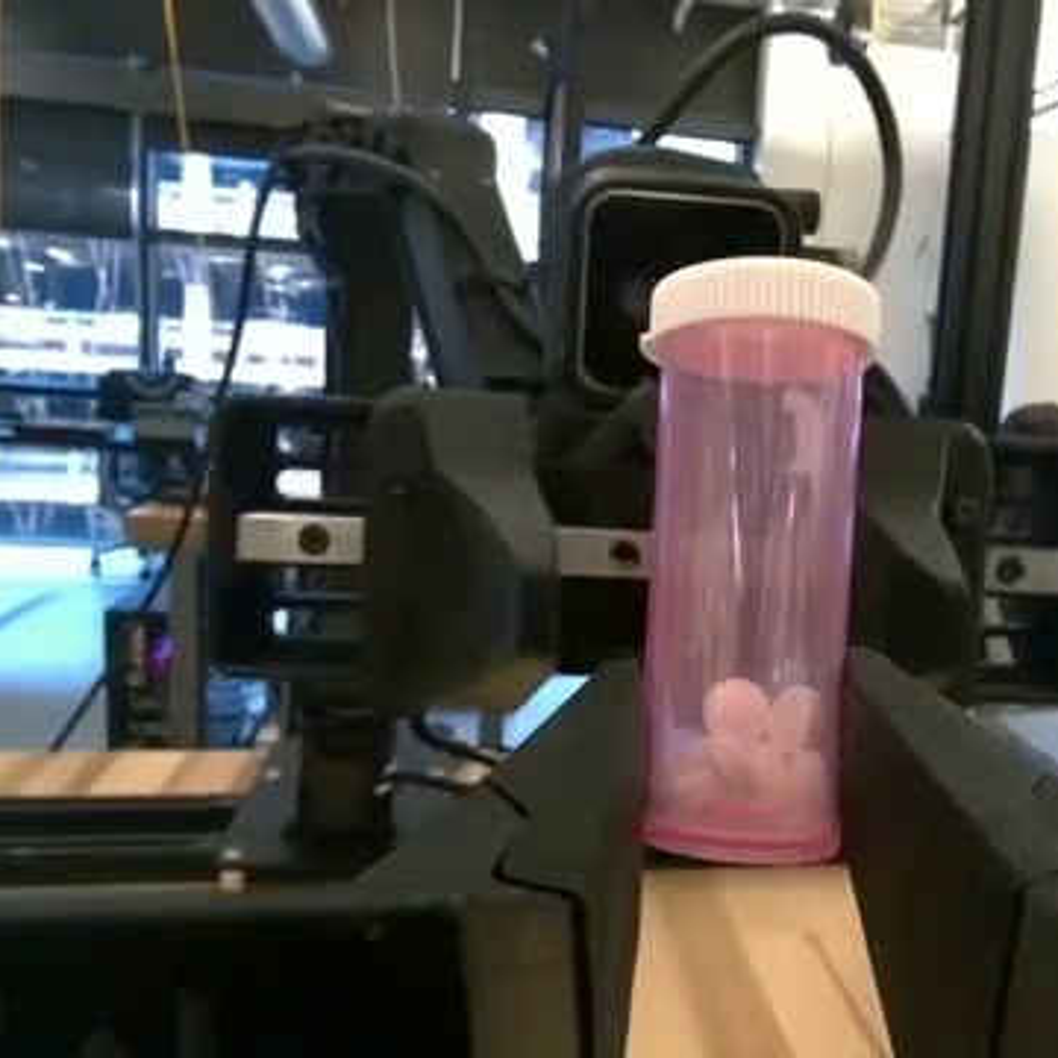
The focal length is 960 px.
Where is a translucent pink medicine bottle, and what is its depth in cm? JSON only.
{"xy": [765, 321], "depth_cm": 9.8}
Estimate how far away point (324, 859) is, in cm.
53.0
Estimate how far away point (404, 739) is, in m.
0.63
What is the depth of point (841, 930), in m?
0.53
